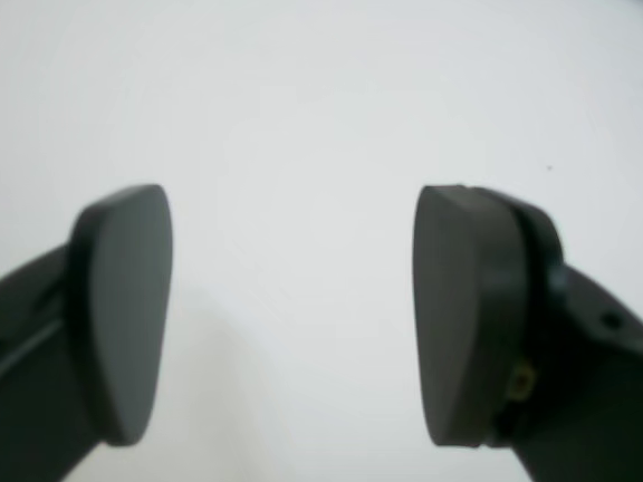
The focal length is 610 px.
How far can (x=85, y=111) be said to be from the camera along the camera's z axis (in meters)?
0.313

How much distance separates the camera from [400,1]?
0.317 meters

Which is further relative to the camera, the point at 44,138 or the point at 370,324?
the point at 44,138

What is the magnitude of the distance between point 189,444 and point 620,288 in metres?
0.169

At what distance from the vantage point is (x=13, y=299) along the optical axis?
83mm

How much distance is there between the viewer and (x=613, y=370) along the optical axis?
74 mm

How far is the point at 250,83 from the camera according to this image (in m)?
0.304

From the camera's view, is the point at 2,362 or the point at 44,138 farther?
the point at 44,138

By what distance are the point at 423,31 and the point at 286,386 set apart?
18.7 cm

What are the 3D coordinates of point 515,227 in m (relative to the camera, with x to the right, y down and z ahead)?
(0.027, -0.002, 0.087)

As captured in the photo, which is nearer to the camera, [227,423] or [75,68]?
[227,423]

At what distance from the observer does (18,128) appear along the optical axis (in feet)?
1.032

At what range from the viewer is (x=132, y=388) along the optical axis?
9.8 centimetres

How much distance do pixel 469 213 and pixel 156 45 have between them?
0.926 feet

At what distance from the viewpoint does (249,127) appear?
29.0cm

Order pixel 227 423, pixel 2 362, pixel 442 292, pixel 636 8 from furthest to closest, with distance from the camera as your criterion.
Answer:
pixel 636 8 > pixel 227 423 > pixel 442 292 > pixel 2 362

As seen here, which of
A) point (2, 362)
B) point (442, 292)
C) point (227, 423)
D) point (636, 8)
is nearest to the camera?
point (2, 362)

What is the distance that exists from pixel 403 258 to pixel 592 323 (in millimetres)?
164

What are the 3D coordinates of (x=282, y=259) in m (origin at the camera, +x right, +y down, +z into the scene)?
(-0.016, 0.008, 0.252)

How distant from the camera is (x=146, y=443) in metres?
0.222

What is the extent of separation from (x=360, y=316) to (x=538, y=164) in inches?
3.91

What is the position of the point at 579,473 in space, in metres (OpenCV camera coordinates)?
(0.034, 0.031, 0.080)
